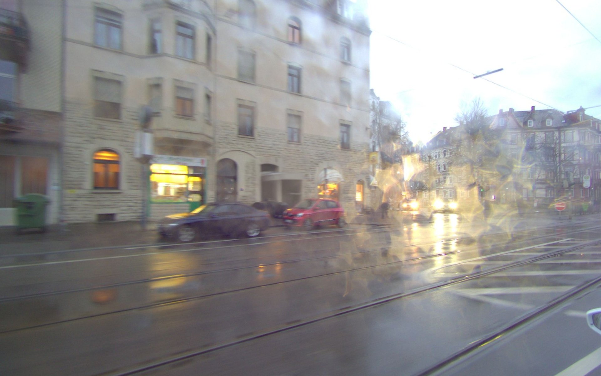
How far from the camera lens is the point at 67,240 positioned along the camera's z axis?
411 inches

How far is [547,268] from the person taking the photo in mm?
22773

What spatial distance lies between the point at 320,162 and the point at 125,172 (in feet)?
43.1

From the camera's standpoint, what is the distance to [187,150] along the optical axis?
17.8 metres

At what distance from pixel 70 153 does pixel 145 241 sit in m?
7.54

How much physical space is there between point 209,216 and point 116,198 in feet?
23.2

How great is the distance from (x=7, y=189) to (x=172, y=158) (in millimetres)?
7029

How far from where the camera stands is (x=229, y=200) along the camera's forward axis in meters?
19.8

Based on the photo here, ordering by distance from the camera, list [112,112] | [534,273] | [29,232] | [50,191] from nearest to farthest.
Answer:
[29,232]
[50,191]
[112,112]
[534,273]

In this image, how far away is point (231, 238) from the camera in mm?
12091

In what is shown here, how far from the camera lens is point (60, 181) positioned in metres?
14.6

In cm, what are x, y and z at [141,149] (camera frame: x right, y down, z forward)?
(-651, -159, 1243)

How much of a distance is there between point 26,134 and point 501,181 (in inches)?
3012

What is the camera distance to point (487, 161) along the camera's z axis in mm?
37694

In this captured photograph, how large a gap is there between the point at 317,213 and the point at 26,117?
14.0 m

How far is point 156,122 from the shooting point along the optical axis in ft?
53.5

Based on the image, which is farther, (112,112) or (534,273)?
(534,273)

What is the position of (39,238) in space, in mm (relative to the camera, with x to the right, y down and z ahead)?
(-8950, 1568, 10473)

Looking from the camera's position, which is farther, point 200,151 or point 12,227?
point 200,151

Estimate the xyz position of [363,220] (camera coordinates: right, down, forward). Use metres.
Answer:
(3.68, 1.79, 18.80)

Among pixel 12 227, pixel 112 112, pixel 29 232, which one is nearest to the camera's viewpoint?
pixel 29 232

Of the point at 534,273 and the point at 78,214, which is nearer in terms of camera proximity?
the point at 78,214

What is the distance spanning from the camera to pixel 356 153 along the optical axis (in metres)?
26.0
